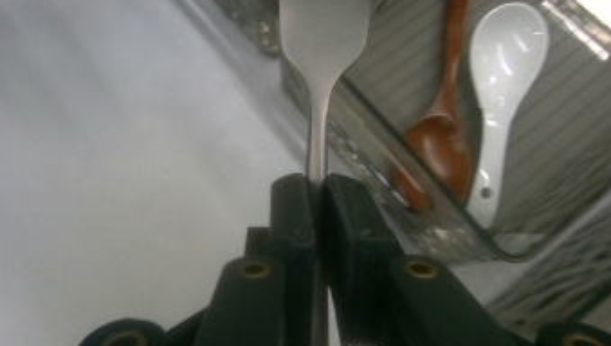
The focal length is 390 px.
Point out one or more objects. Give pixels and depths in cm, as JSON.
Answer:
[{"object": "brown wooden spoon", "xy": [446, 132], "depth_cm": 22.2}, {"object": "metal fork", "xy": [323, 24], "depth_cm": 9.1}, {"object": "white ceramic spoon", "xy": [501, 71], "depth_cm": 23.7}, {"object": "smoky plastic bin", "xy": [494, 247], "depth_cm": 14.8}]

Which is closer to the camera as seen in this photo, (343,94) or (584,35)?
(343,94)

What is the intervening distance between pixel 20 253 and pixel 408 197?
0.219m

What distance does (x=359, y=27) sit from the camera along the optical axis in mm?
91

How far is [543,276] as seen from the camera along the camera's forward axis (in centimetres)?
22.1

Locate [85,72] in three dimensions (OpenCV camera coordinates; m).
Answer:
(-0.146, -0.066, 0.251)

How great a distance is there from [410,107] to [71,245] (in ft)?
0.719

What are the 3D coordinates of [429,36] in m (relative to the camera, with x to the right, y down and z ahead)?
(0.080, -0.088, 0.260)

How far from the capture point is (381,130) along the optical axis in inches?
6.52

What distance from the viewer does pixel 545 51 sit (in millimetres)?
238

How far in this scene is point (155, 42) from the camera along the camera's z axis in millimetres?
258

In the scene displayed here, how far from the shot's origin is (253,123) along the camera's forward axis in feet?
0.798

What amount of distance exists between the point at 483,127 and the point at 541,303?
10.1 cm

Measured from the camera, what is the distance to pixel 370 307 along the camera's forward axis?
0.073 m

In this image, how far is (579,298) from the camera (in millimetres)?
218

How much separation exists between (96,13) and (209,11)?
0.262 feet

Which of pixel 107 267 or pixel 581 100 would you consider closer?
pixel 107 267

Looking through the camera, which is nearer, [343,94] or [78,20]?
[343,94]
